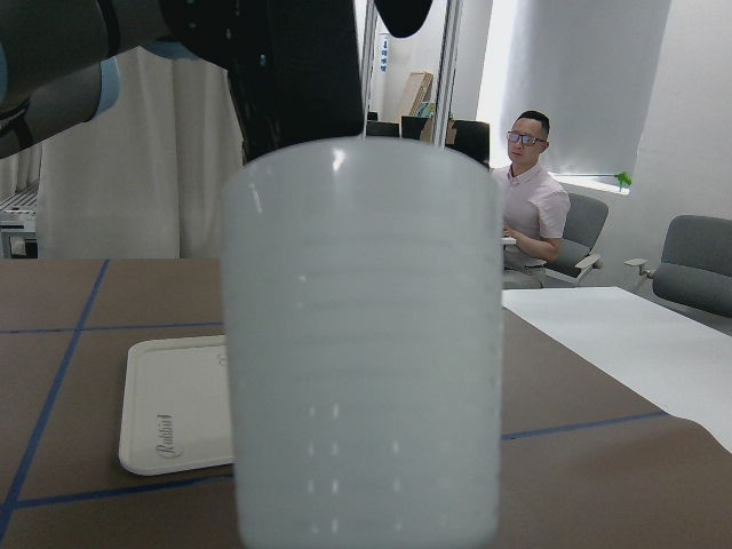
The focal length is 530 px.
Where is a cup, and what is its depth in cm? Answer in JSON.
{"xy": [361, 260], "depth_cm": 12.1}
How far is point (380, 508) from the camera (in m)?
0.137
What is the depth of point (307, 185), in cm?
12.4
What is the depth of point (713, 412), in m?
0.977
